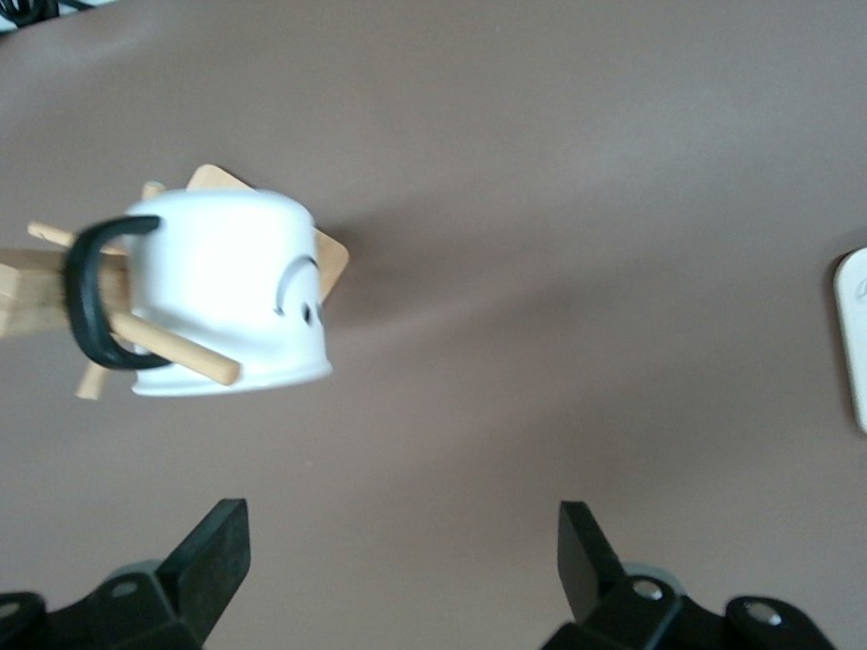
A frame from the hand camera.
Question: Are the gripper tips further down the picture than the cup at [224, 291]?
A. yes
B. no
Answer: A. yes

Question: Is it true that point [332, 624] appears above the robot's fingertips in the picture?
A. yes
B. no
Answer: B. no

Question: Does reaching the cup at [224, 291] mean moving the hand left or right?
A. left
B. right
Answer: A. left

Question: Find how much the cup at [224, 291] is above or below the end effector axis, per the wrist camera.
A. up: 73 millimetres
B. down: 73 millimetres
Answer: A. up: 73 millimetres

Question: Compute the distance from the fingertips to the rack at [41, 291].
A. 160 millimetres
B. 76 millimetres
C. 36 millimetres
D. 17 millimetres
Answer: A. 160 millimetres

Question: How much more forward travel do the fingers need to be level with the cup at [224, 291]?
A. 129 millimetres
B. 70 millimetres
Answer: B. 70 millimetres

